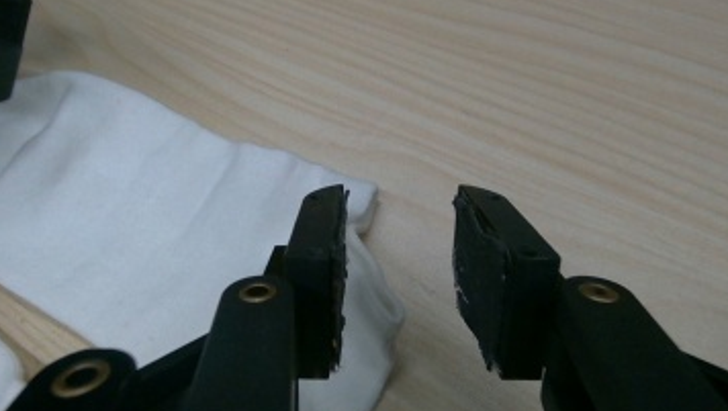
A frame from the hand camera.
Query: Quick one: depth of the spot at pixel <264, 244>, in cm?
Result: 14.8 cm.
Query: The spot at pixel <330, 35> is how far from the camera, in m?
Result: 0.196 m.
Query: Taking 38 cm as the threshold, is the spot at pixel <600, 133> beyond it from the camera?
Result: Nope.
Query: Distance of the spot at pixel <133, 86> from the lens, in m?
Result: 0.187 m.
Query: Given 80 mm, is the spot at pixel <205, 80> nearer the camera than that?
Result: Nope.
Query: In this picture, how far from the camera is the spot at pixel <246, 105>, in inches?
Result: 7.0 in.
